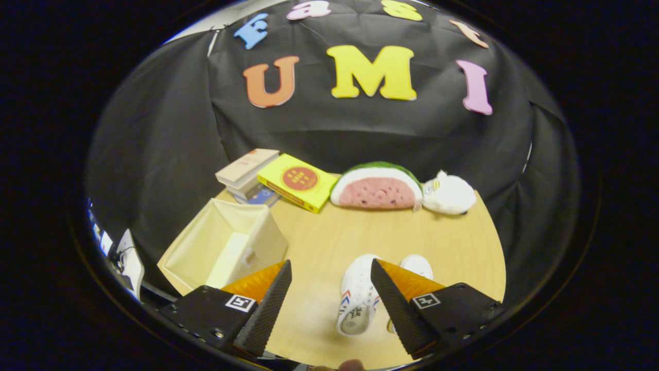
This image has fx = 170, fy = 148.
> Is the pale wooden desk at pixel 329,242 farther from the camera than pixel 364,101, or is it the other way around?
Pixel 364,101
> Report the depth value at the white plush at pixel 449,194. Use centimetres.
40.2cm
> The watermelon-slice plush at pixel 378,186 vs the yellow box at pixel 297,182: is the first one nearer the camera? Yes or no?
Yes
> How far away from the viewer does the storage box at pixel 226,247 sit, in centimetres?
39.7cm
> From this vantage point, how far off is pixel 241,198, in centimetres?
55.7cm
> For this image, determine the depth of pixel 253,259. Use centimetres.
26.0cm
